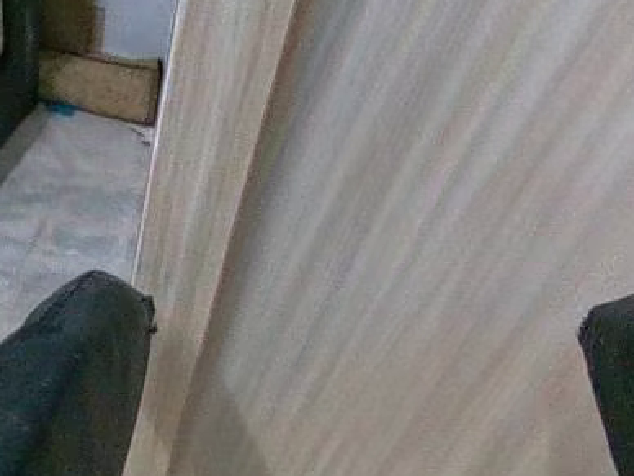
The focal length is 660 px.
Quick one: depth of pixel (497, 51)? 10.2 cm or so.
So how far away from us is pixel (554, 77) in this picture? About 10.3 cm.
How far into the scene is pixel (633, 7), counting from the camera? Approximately 9.8 cm.
